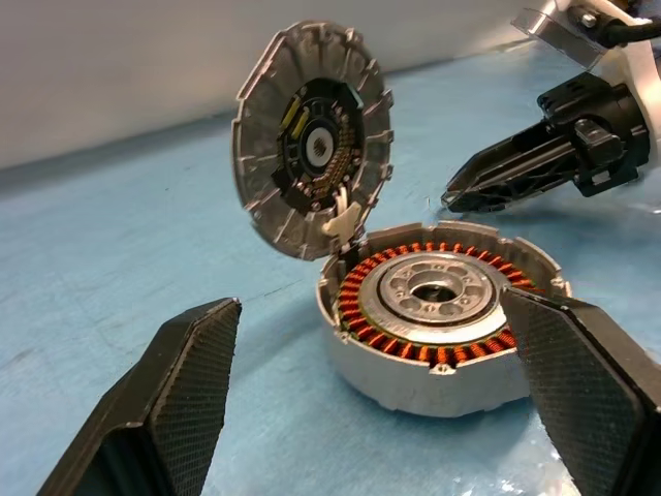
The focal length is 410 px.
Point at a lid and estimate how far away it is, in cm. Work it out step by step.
Location: (311, 126)
Endpoints: (312, 22), (312, 258)
Apparent span = 258 - 22 = 236 px
Real span ≈ 8.7 cm
Depth = focal length × real span / apparent span = 410 × 8.7 / 236 = 15.1 cm
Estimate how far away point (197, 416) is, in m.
0.08
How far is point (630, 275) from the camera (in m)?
0.20
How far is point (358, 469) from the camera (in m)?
0.13
